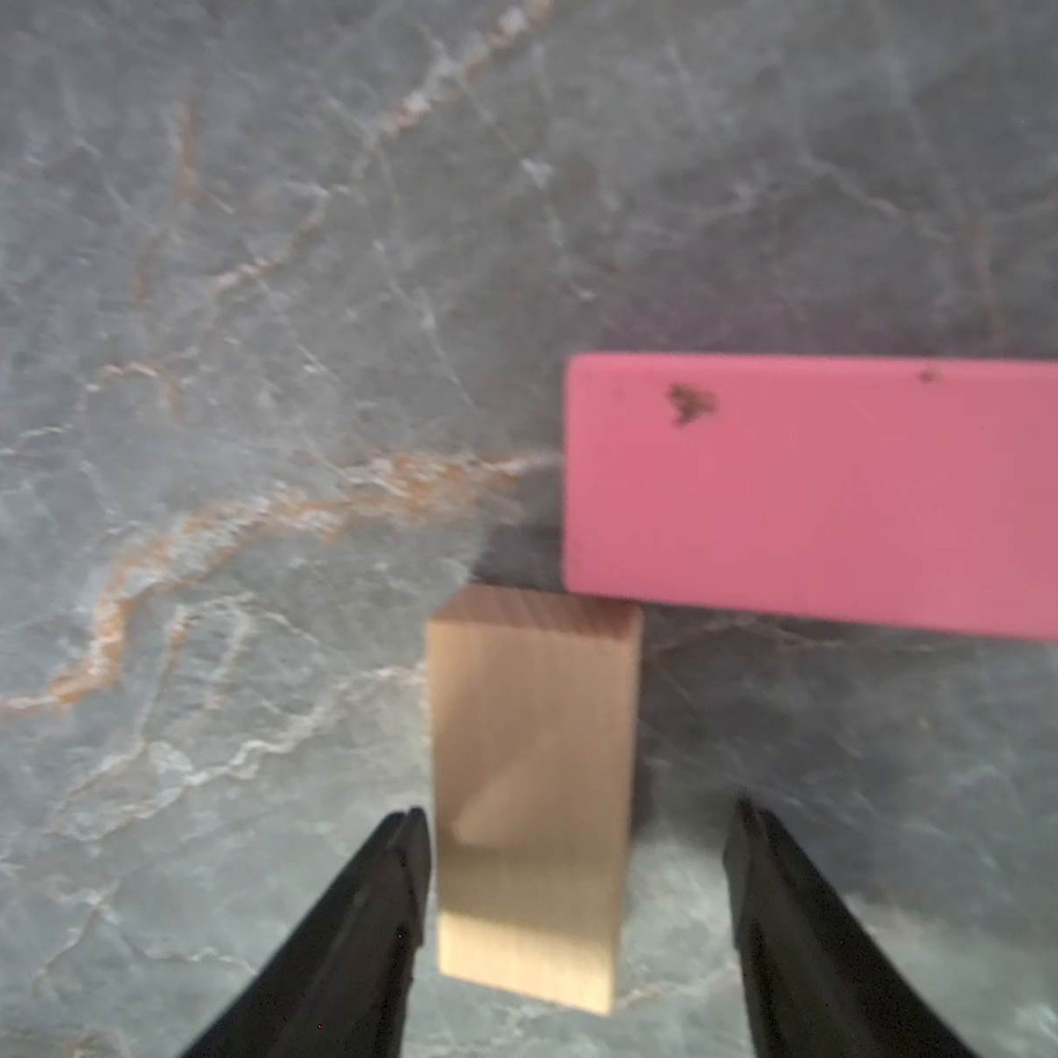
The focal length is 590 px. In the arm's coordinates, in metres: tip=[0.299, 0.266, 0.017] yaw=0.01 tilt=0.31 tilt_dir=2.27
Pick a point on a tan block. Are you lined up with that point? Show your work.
Tan block: at (530, 798)
Spot straight below the gripper: (575, 855)
Gap right in the picture ≈ -0.005 m
Gap up in the picture ≈ 0.015 m
Picture right, in the arm's axes = (cos(yaw), sin(yaw)) = (cos(0.01), sin(0.01)) = (1.000, 0.010)
Picture up, in the arm's axes = (-sin(yaw), cos(yaw)) = (-0.010, 1.000)
Move = gap right × picture right + gap up × picture up = -0.005 × (1.000, 0.010) + 0.015 × (-0.010, 1.000) = (-0.005, 0.015) m
Target = tip + move = (0.299, 0.266) + (-0.005, 0.015) = (0.294, 0.281) m
Distance to move = √((-0.005)² + 0.015²) = 0.016 m
Lined up (within 0.02 m)? 0.016 < 0.02, so yes
